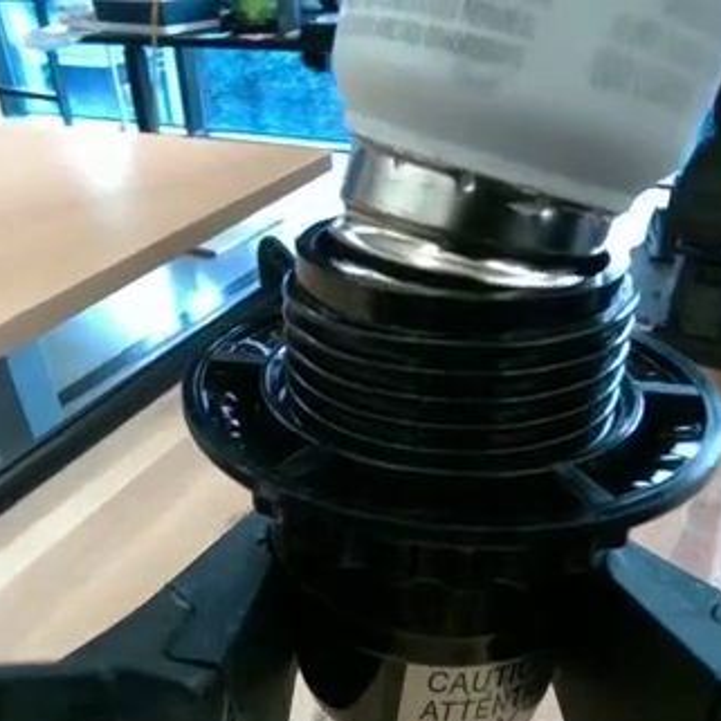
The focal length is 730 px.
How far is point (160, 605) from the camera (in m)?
0.072
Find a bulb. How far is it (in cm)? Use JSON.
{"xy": [544, 93], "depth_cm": 6.2}
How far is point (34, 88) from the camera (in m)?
3.540
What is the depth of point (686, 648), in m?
0.063
